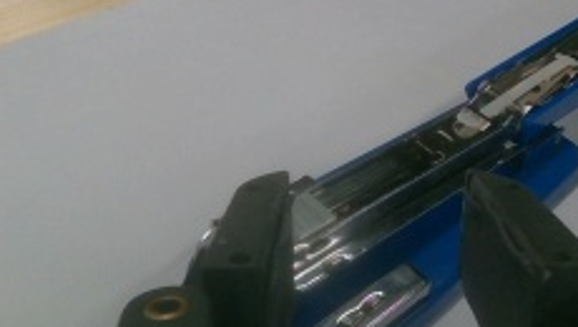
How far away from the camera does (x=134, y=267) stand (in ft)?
0.55

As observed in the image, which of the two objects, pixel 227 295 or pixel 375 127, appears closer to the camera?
pixel 227 295

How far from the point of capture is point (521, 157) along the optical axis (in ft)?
0.55

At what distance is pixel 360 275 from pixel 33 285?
0.10 metres

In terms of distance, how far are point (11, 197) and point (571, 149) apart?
19.1 cm

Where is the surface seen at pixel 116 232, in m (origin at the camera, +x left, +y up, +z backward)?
(0.055, -0.022, -0.177)

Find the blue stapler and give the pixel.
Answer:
[496,119]

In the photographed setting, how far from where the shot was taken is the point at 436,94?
22.2cm

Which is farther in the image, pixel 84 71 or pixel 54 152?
pixel 84 71

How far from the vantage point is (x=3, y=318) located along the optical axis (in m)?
0.16

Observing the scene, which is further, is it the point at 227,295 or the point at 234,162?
the point at 234,162

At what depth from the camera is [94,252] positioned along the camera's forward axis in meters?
0.17

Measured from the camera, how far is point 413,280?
5.51 inches

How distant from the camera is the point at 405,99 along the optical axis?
221mm

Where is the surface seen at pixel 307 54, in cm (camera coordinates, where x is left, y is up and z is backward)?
(-0.9, 4.9, -24.8)

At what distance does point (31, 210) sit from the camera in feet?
0.61

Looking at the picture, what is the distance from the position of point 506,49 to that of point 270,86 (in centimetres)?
11.0

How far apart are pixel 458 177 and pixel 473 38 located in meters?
0.12
